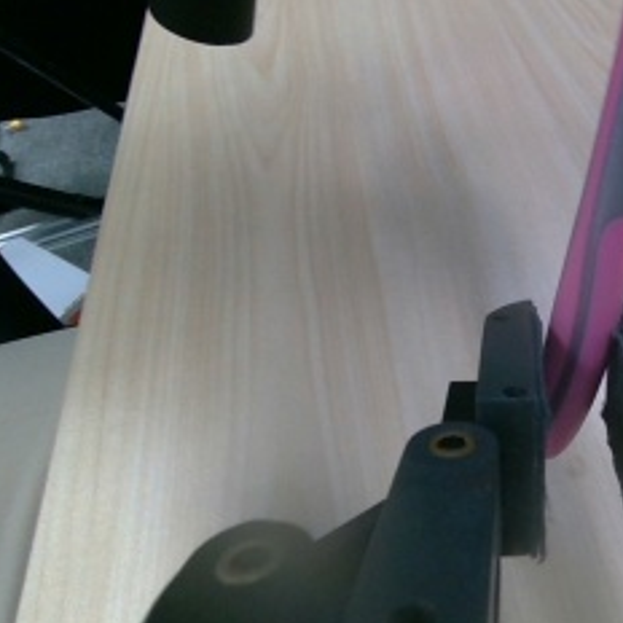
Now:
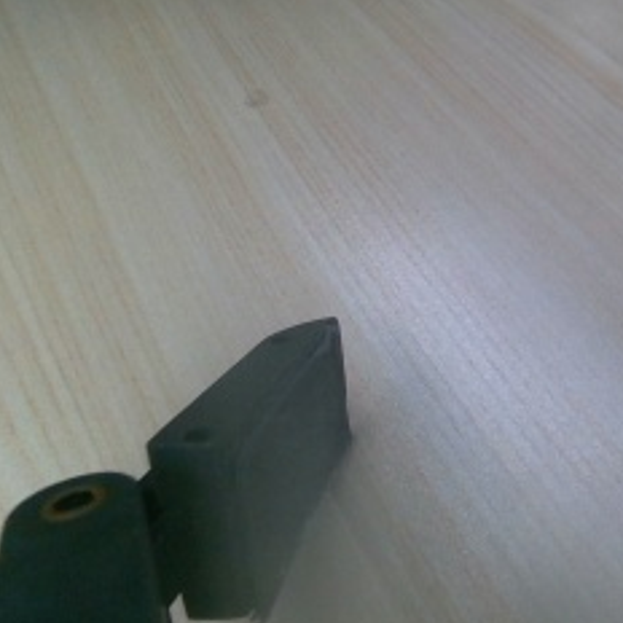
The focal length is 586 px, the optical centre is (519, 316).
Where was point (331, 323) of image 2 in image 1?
on the gripper
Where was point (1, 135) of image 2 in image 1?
[363, 439]
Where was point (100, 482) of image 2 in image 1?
on the gripper
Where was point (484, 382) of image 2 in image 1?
out of view
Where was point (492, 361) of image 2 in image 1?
out of view
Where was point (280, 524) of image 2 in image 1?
on the gripper
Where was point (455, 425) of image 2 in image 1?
out of view
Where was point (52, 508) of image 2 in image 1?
on the gripper
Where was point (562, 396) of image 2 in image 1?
out of view
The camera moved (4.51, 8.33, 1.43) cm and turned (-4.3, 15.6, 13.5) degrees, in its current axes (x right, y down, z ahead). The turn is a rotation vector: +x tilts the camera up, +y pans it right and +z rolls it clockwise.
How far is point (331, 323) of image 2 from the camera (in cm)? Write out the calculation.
In image 1: it moves with the camera, so can't triangulate
Depth by eye ≈ 8.8 cm
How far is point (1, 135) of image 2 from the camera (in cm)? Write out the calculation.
In image 1: (363, 439)
Lens distortion: small
With the camera's turn undone = (363, 439) rotated by (4.3, -15.6, -13.5) degrees = (213, 461)
Shift in y = 461 − 135 = 326 px
Pixels from centre = 461 − 316 = 145 px
Depth = (focal length × move down − pixels from centre × move ahead) / shift = (586 × 8.33 − 145 × 1.43) / 326 = (4881.38 − 207.35) / 326 = 4674.03 / 326 = 14.3 cm
